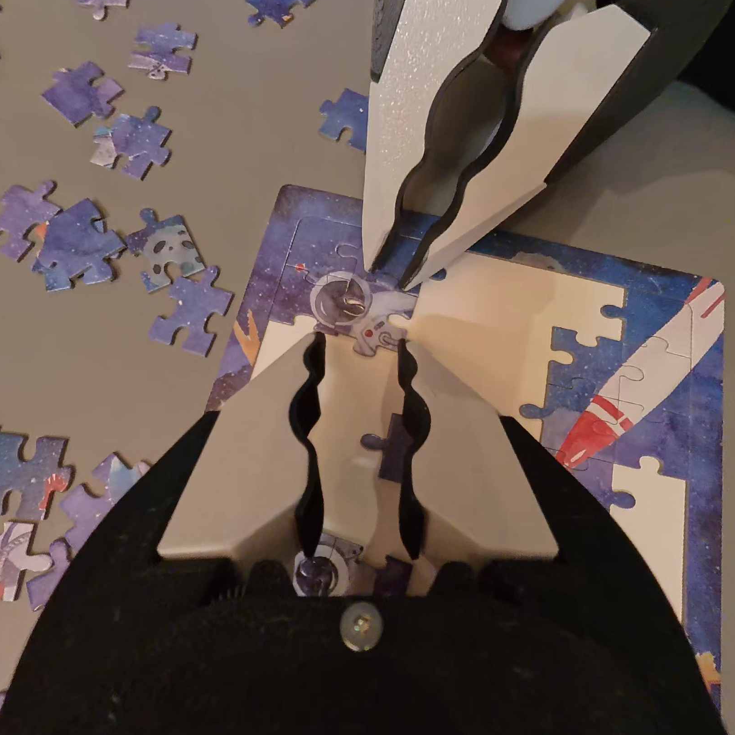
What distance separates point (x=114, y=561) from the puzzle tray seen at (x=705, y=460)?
8.2 inches
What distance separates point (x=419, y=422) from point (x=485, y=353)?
2.9 inches
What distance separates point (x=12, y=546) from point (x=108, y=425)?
2.1 inches
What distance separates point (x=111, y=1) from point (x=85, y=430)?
9.2 inches
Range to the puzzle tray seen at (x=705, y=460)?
6.1 inches
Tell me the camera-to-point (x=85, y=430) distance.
5.9 inches
